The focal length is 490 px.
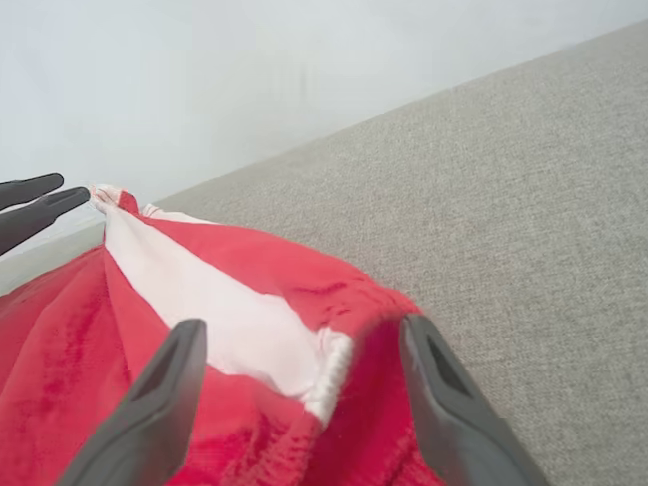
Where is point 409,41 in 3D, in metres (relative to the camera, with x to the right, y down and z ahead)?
(0.080, -0.186, 0.489)

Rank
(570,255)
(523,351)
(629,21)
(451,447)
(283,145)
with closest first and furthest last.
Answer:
1. (451,447)
2. (523,351)
3. (570,255)
4. (629,21)
5. (283,145)

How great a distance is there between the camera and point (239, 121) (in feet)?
1.841

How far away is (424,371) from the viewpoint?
0.090 metres

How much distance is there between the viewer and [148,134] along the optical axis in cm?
58.7

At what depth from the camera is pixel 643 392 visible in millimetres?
124

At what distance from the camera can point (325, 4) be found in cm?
48.5

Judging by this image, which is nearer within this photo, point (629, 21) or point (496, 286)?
point (496, 286)

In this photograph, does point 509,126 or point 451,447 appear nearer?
point 451,447

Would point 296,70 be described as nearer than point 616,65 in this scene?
No

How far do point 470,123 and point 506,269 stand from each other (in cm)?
13.1

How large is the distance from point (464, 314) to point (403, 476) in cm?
6.5

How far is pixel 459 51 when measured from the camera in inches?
19.17

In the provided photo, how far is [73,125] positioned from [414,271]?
539 millimetres

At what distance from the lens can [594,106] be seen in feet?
0.809

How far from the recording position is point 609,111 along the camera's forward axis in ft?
0.775

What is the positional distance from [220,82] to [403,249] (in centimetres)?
39.7

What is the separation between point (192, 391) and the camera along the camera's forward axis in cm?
9.2

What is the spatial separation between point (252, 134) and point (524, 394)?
480 millimetres

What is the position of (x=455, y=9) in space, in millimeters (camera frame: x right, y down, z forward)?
(117, -206, 469)

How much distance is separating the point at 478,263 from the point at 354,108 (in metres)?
0.374

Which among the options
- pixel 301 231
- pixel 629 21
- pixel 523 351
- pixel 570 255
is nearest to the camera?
pixel 523 351

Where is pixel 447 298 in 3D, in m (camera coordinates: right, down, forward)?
(0.045, 0.020, 0.178)
